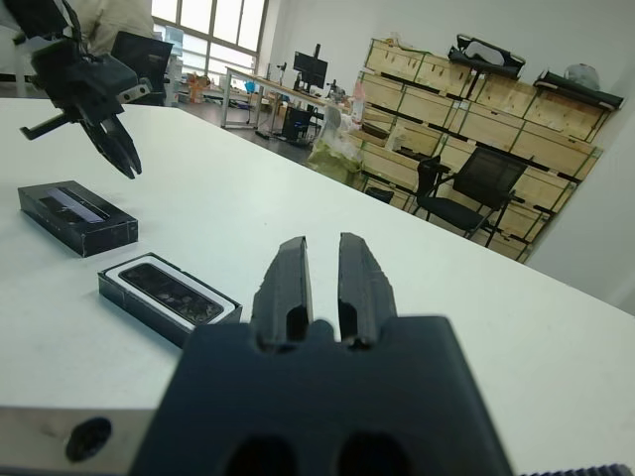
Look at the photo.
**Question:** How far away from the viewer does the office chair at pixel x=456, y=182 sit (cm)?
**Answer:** 250.0 cm or so.

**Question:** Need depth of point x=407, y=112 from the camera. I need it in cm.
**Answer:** I'd say 285.5 cm.

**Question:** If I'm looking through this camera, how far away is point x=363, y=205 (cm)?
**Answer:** Roughly 68.6 cm.

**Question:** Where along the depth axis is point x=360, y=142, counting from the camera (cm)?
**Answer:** I'd estimate 284.8 cm.

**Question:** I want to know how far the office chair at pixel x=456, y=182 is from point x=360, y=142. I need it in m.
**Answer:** ~0.978 m

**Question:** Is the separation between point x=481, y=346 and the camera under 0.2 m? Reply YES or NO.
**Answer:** NO

